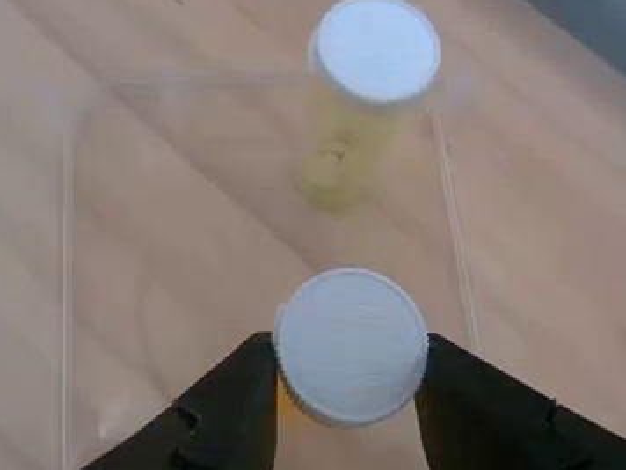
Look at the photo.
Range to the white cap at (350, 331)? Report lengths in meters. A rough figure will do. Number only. 0.09
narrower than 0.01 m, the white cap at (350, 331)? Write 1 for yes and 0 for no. 0
